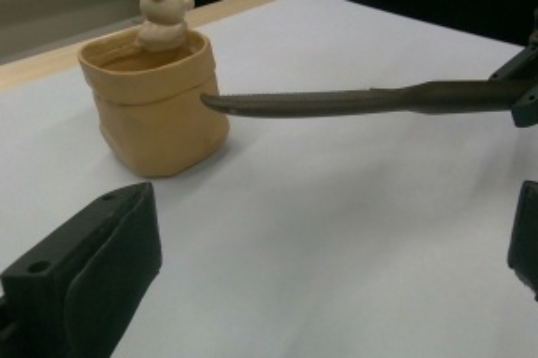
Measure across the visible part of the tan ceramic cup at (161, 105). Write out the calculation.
Physical span: about 8.6 cm
Opposite edges: (144, 49), (181, 171)
Apparent span = sqrt((181 - 144)^2 + (171 - 49)^2) = 127 px
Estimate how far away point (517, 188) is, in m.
0.274
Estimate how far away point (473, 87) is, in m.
0.217
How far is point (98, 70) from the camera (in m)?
0.205
